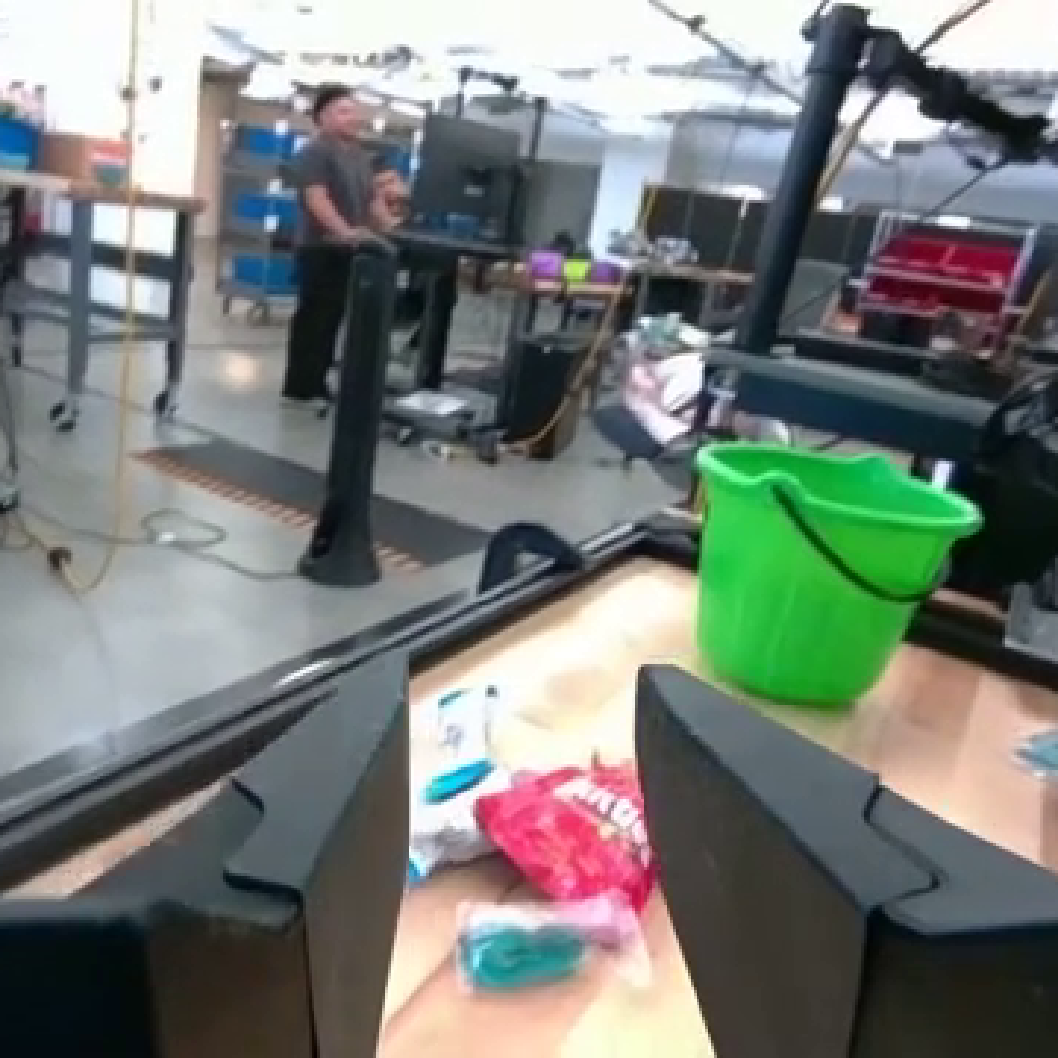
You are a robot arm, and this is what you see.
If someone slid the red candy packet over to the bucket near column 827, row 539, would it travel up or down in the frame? up
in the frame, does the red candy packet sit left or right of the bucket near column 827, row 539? left
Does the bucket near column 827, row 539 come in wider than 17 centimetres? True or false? false
